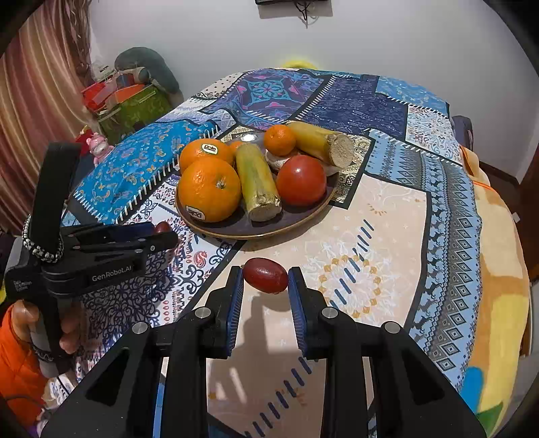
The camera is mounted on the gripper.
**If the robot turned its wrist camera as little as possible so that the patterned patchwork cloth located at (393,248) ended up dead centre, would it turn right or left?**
right

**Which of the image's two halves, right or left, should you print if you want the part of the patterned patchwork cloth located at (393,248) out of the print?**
left

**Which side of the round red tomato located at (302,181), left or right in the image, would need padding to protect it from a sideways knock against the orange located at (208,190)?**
left

